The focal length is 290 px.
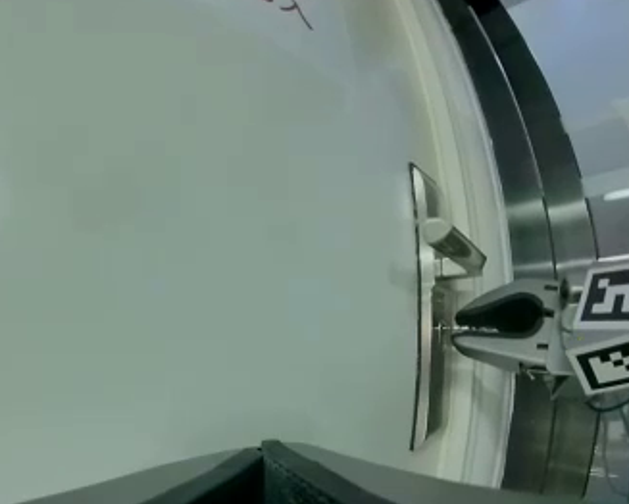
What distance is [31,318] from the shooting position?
88mm

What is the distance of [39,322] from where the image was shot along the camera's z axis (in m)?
0.090

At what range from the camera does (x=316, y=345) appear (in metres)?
0.200

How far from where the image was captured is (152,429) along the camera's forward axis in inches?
4.41

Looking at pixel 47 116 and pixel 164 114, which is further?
pixel 164 114

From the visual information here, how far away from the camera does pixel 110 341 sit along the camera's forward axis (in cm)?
11.1

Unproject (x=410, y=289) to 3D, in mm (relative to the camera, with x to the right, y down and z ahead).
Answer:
(103, 38, 308)

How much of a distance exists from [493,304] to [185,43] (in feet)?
1.167

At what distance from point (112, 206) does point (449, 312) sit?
36.1cm

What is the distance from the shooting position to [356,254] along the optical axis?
0.253m

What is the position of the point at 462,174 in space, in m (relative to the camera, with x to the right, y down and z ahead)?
(0.217, -0.118, 0.419)

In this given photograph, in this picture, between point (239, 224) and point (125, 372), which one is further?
point (239, 224)

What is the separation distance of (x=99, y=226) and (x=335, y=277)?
0.166 meters

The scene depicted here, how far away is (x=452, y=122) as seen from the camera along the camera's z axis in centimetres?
45.2

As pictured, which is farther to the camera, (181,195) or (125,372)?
(181,195)

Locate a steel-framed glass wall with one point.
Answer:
[568,183]

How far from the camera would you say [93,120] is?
0.127 m

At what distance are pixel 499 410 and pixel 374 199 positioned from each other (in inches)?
13.45
